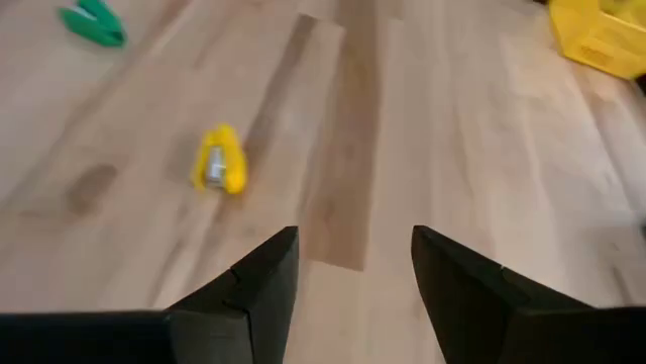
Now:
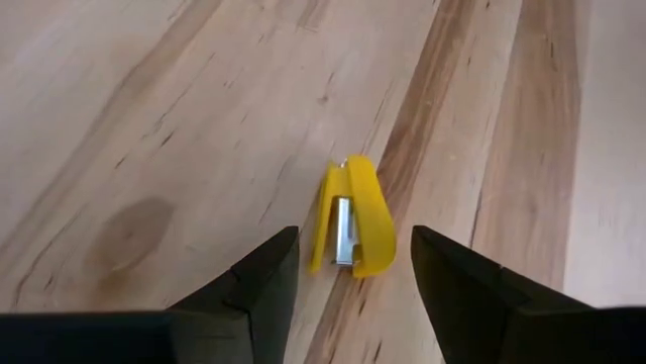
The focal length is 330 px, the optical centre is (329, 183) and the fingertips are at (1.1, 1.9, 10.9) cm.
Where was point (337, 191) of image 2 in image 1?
[211, 142]
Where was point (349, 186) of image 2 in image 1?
[219, 139]
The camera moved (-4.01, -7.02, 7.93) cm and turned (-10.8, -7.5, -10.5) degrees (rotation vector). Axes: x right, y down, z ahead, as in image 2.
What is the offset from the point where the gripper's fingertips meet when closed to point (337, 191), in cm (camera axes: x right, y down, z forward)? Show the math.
Same point in image 1: (211, 142)
Lens distortion: small
Corrected for the turn = (211, 142) rotated by (10.8, 7.5, 10.5) degrees = (268, 62)
Shift in y = 62 - 191 = -129 px
Pixels from centre = 62 - 183 = -121 px
Depth = (focal length * move down - pixels from centre * move ahead) / shift = (330 * (-7.02) - (-121) * 7.93) / (-129) = (-2316.6 - (-959.53)) / (-129) = -1357.07 / (-129) = 10.5 cm
Right of the camera = (x - centre x) * depth / focal length = (337 - 329) * 10.5 / 330 = 0.3 cm
Down from the camera = (y - centre y) * depth / focal length = (191 - 183) * 10.5 / 330 = 0.3 cm
From the fingertips = (right, down, depth) - fingertips = (0.3, 0.3, 10.5) - (1.1, 1.9, 10.9) = (-0.8, -1.6, -0.4) cm
Between the fingers? maybe
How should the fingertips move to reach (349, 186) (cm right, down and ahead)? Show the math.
Same point in image 1: (219, 139)
Lens distortion: small
Corrected for the turn = (219, 139) rotated by (10.8, 7.5, 10.5) degrees = (277, 60)
Shift in y = 60 - 186 = -126 px
Pixels from centre = 60 - 183 = -123 px
Depth = (focal length * move down - pixels from centre * move ahead) / shift = (330 * (-7.02) - (-123) * 7.93) / (-126) = (-2316.6 - (-975.39)) / (-126) = -1341.21 / (-126) = 10.6 cm
Right of the camera = (x - centre x) * depth / focal length = (349 - 329) * 10.6 / 330 = 0.6 cm
Down from the camera = (y - centre y) * depth / focal length = (186 - 183) * 10.6 / 330 = 0.1 cm
From the fingertips = (right, down, depth) - fingertips = (0.6, 0.1, 10.6) - (1.1, 1.9, 10.9) = (-0.5, -1.8, -0.3) cm
Between the fingers? maybe
